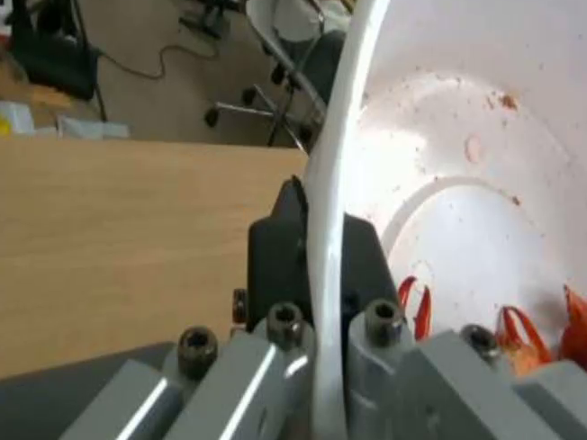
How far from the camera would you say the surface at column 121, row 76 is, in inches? 86.4 in
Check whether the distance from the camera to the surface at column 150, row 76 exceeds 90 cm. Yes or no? Yes
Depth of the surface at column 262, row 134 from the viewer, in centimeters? 250.2 cm
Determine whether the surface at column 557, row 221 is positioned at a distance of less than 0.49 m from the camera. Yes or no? Yes
